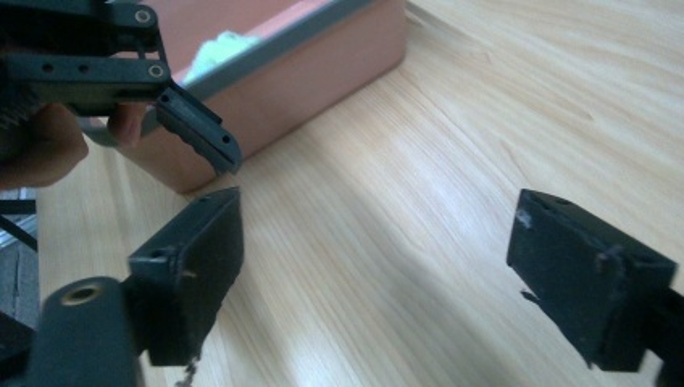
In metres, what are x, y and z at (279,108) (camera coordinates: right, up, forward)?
(-0.048, 0.066, 0.276)

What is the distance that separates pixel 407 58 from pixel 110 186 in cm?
29.4

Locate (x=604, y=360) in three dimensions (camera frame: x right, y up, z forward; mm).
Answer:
(52, -33, 68)

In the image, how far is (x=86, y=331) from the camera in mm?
53

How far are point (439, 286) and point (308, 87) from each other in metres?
0.176

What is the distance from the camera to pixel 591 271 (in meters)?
0.070

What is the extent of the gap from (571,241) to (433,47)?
287mm

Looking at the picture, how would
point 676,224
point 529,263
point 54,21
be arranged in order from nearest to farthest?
1. point 529,263
2. point 54,21
3. point 676,224

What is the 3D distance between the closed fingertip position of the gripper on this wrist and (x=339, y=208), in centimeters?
13.9

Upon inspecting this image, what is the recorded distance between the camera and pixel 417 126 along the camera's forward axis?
0.275 metres

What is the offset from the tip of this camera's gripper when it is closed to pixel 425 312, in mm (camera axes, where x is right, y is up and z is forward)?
(39, -62, 89)

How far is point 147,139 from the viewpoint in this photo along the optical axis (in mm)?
233

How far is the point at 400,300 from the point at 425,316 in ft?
0.054

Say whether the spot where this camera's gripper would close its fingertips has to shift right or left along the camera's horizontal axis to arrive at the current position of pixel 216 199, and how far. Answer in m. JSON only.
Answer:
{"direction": "left", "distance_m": 0.041}

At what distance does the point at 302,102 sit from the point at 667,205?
24.9 cm

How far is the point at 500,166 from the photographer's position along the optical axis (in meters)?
0.239

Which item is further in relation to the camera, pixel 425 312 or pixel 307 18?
pixel 307 18

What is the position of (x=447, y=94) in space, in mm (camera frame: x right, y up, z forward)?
(87, 81, 285)

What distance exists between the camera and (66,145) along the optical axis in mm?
160

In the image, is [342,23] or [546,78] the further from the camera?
[546,78]

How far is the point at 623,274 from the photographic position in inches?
2.48

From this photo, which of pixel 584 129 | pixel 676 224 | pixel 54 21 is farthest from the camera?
pixel 584 129

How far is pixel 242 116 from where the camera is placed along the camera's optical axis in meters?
0.261

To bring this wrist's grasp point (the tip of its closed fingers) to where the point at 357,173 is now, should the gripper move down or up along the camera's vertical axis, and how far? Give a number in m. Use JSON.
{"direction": "up", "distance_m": 0.021}

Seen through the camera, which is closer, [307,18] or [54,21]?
[54,21]

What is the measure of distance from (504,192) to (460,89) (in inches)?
3.99

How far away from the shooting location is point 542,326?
0.184 m
